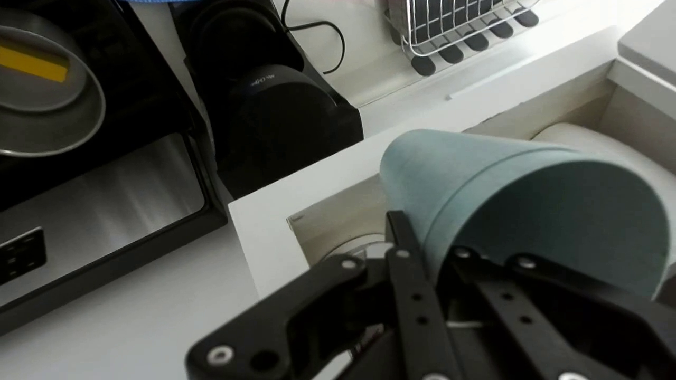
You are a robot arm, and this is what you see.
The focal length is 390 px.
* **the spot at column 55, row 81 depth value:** 587mm.
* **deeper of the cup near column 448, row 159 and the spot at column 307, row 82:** The spot at column 307, row 82.
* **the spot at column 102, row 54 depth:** 600mm.
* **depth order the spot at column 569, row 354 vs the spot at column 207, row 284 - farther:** The spot at column 207, row 284.
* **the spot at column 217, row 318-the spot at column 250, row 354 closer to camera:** The spot at column 250, row 354.
